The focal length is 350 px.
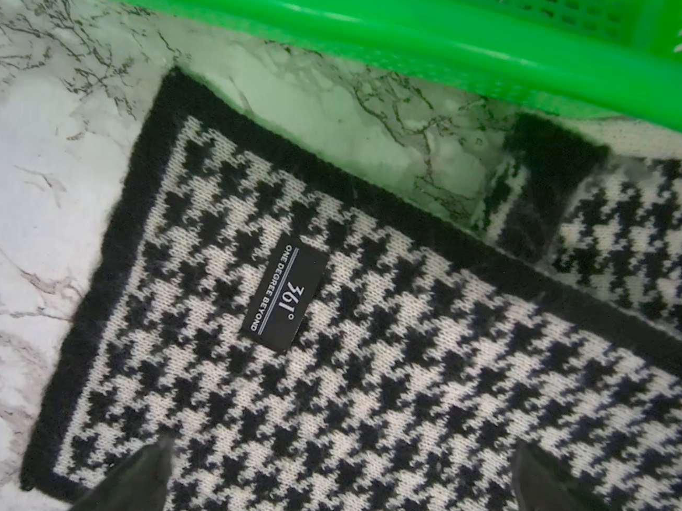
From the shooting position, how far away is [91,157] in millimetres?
186

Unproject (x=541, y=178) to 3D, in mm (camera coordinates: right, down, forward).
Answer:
(100, -36, 180)

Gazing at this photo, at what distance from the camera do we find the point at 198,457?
0.644 feet

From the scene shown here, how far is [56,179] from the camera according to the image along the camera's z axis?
187 millimetres

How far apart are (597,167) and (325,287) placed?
15.4 centimetres

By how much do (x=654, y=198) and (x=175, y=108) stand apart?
256 millimetres

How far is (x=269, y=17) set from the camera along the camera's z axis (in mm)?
94

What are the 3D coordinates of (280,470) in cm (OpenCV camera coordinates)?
(-3.5, 11.4, 19.8)

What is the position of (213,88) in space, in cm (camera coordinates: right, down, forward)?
(-6.8, -8.3, 18.5)

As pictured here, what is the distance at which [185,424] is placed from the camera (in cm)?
19.5

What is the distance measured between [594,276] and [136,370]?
255 mm

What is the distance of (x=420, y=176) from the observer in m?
0.190

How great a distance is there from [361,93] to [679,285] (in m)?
0.195

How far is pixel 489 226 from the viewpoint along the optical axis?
18.5 cm

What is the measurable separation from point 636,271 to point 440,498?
6.22 inches

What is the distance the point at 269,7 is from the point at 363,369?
0.521 feet

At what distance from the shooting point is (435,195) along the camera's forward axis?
0.624 feet

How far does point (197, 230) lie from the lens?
7.43 inches
